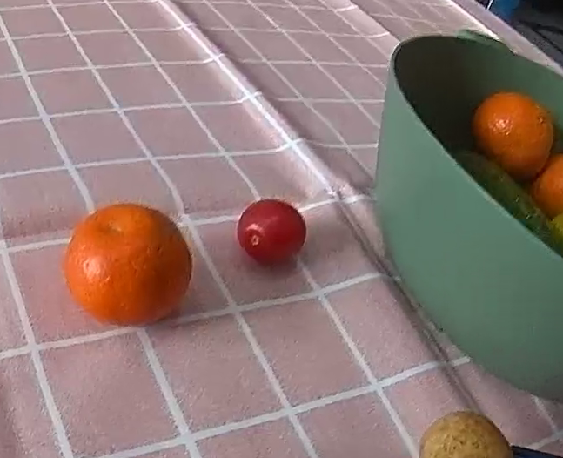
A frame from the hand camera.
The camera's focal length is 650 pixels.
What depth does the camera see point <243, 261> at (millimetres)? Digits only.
263

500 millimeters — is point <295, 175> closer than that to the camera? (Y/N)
Y

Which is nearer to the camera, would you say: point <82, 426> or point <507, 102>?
point <82, 426>

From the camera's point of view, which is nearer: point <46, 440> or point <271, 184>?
point <46, 440>

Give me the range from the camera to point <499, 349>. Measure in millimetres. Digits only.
227

